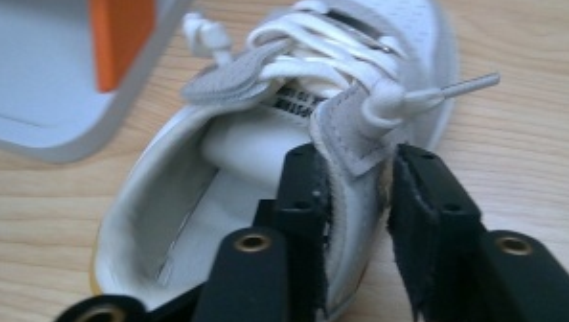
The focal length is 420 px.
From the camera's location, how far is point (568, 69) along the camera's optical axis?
0.556 feet

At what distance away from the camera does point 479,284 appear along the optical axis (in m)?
0.068

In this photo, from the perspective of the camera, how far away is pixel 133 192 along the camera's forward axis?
0.102 meters

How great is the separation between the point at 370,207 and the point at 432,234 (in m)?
0.024

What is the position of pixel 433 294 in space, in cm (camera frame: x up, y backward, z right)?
(-2.5, -7.5, 2.8)

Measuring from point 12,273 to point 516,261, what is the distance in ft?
0.534

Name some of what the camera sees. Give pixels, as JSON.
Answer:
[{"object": "small white lace-up sneaker", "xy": [303, 127]}]

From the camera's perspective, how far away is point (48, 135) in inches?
6.48

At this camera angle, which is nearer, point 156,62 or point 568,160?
point 568,160

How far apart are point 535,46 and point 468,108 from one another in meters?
0.048

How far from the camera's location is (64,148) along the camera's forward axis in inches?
6.46

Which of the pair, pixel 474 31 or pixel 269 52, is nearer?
pixel 269 52

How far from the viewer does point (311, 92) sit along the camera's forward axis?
106mm

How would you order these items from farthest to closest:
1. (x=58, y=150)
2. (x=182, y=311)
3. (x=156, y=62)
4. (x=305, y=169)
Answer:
(x=156, y=62) > (x=58, y=150) > (x=305, y=169) > (x=182, y=311)

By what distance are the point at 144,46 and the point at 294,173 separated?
0.401ft

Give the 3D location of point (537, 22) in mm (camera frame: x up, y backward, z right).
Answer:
(65, -183, 117)

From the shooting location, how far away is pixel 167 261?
114 millimetres

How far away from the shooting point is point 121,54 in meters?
0.167
